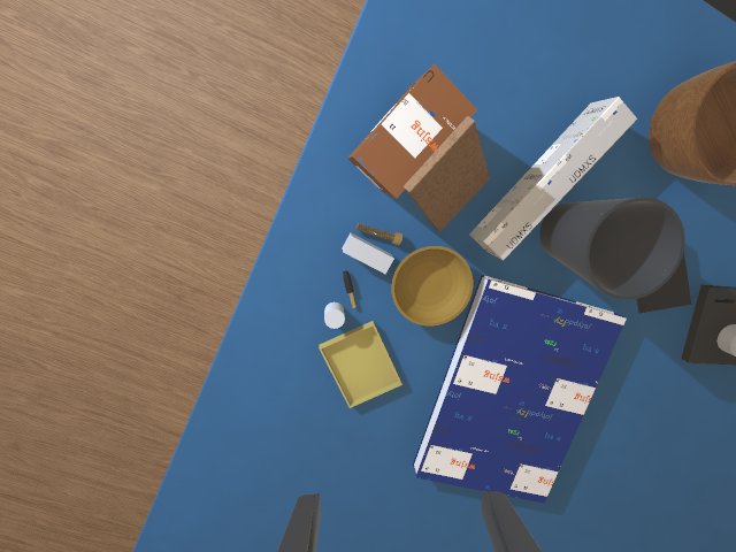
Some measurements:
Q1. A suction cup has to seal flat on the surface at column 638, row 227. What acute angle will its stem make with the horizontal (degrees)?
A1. 7°

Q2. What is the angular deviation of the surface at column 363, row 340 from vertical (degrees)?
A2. 90°

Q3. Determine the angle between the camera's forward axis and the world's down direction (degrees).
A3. 15°

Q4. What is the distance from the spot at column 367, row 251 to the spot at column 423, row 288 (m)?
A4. 0.079 metres

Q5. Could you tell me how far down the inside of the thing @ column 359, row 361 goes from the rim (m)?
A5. 0.008 metres

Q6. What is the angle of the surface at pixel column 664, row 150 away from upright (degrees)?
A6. 8°

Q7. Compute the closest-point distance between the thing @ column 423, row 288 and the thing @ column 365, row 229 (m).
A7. 0.014 metres

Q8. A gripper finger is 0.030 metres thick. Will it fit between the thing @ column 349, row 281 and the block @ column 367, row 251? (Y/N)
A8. N

